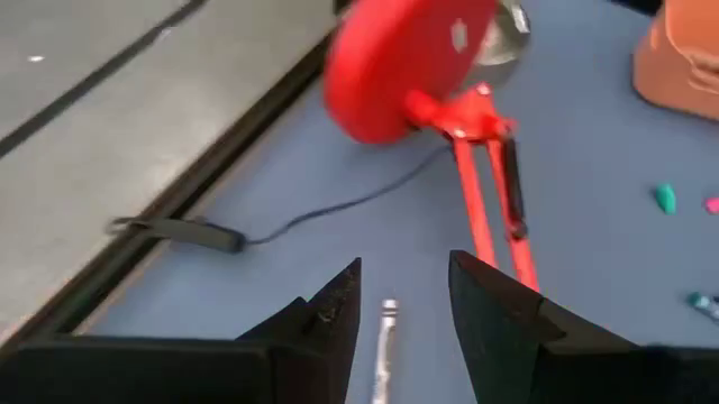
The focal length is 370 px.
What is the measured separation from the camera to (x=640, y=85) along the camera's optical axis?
35.2cm

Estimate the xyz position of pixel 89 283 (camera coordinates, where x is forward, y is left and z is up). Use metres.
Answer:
(0.242, 0.184, -0.052)

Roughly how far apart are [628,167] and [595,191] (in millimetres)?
45

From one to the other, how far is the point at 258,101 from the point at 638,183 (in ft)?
1.112

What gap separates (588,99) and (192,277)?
15.37 inches

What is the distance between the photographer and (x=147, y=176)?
1.227 metres

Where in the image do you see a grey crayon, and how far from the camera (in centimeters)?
(385, 336), 24.8 centimeters

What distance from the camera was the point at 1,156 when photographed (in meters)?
1.242

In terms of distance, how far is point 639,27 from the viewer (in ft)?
1.326

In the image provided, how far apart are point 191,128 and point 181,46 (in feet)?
1.448

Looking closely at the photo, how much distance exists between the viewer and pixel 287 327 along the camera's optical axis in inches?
2.41

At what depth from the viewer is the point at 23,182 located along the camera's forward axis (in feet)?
3.934

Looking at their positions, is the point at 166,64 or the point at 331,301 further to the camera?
the point at 166,64

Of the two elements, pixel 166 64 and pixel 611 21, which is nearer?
pixel 611 21

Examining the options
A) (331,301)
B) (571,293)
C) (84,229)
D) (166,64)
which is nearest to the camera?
(331,301)

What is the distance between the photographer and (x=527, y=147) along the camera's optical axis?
32.6cm

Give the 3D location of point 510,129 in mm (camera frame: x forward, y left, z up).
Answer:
(246, -100, 51)

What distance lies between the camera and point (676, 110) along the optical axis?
353 millimetres
